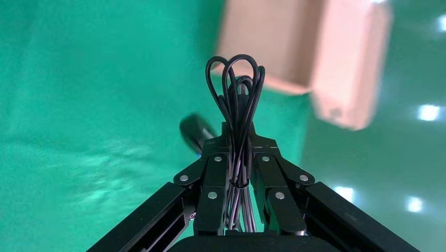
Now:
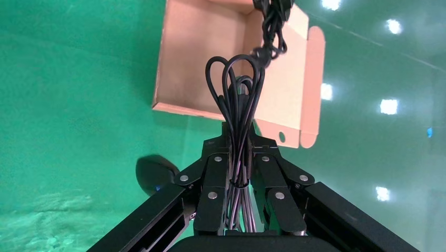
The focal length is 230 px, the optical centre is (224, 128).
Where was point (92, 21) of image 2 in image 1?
out of view
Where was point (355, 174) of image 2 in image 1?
[409, 163]
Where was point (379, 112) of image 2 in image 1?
out of view
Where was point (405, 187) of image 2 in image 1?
out of view
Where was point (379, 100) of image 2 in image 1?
out of view
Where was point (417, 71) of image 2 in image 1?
out of view
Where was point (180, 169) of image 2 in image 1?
hidden
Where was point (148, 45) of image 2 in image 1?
out of view
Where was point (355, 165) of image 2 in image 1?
[410, 154]
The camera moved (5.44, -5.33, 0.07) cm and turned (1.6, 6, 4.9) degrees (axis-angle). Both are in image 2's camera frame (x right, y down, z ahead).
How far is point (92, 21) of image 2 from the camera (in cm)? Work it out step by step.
Same point in image 1: out of view, so can't triangulate
Depth ≈ 35.5 cm
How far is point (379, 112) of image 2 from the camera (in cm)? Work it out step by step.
Same point in image 1: out of view, so can't triangulate
Depth ≈ 65.0 cm
